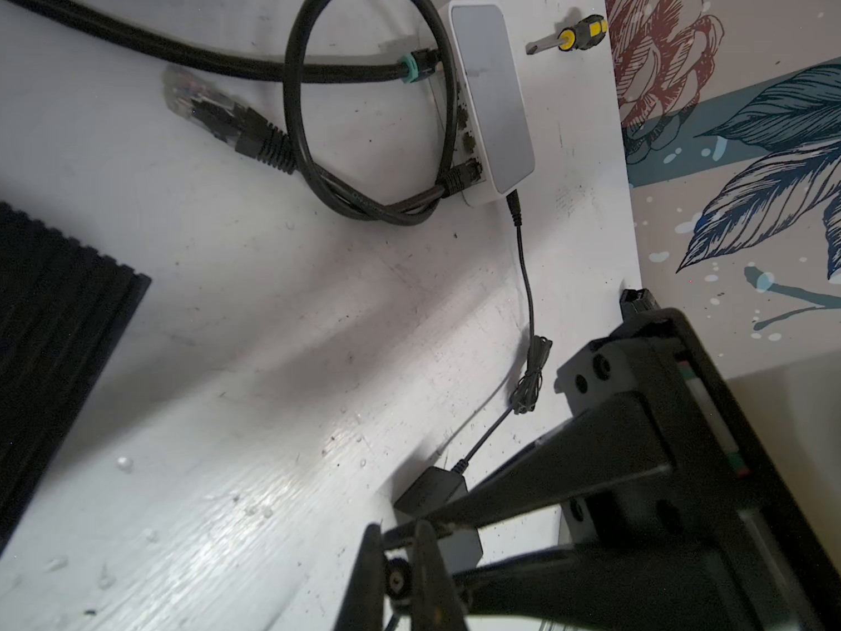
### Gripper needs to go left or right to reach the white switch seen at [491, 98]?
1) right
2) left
1)

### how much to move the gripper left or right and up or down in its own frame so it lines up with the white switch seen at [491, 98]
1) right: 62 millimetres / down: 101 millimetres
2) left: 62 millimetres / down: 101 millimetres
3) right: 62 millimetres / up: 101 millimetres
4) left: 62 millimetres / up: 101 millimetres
3)

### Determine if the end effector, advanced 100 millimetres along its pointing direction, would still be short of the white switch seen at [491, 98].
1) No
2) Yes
2)

